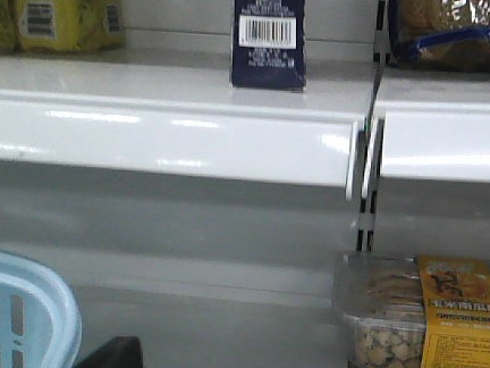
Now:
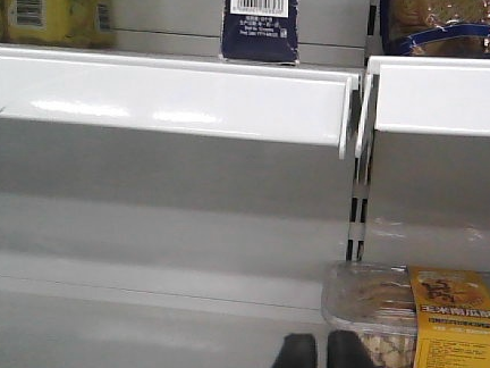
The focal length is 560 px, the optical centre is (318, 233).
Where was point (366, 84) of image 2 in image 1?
[372, 128]
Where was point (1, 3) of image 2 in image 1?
[12, 13]
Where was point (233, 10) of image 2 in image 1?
[241, 42]
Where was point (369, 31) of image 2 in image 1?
[378, 25]
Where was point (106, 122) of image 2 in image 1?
[122, 166]
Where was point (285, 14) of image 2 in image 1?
[293, 45]
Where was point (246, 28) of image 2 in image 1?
[255, 60]
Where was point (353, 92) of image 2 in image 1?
[359, 134]
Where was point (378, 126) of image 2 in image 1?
[383, 173]
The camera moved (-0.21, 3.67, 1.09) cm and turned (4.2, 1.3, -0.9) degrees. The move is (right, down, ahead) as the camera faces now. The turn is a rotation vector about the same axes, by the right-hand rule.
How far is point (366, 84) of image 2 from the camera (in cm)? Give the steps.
Same point in image 1: (372, 128)
Lens distortion: small
Corrected for the turn = (372, 128) rotated by (-4.2, -1.3, 0.9) degrees = (360, 171)
Parallax in y = 171 - 84 = 87 px
Pixels from centre = 171 - 233 = -62 px
Depth = (focal length * move down - pixels from centre * move ahead) / parallax = (560 * 3.67 - (-62) * 1.09) / 87 = (2055.2 - (-67.58)) / 87 = 2122.78 / 87 = 24.4 cm
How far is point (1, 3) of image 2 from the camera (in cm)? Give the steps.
Same point in image 1: (12, 13)
Lens distortion: small
Corrected for the turn = (12, 13) rotated by (-4.2, -1.3, 0.9) degrees = (7, 52)
Parallax in y = 52 - 3 = 49 px
Pixels from centre = 52 - 233 = -181 px
Depth = (focal length * move down - pixels from centre * move ahead) / parallax = (560 * 3.67 - (-181) * 1.09) / 49 = (2055.2 - (-197.29)) / 49 = 2252.49 / 49 = 46.0 cm
